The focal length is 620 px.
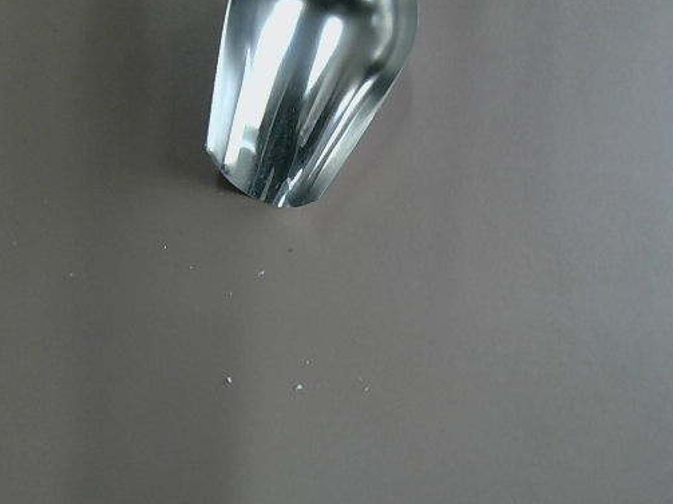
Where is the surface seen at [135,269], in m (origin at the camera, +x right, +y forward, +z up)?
(-0.114, 0.356, -0.010)

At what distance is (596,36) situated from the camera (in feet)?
1.177

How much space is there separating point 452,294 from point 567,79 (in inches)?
5.61

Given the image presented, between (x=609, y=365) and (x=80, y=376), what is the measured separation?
0.302m

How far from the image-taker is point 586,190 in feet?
1.165

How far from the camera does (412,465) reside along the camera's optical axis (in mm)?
349

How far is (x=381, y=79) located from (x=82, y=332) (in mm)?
218

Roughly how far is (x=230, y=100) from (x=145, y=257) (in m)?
0.101

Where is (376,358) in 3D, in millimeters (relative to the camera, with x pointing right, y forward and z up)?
(23, 352, -61)

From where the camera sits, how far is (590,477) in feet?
1.140

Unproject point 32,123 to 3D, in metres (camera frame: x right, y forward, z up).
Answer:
(-0.172, 0.360, 0.073)

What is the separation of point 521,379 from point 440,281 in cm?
7.3

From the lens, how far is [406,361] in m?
0.352

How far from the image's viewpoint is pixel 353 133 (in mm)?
335

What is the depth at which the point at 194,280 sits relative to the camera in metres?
0.355

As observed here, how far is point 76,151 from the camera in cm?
35.9

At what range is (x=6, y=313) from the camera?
0.355 m

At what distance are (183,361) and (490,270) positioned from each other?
18.2cm
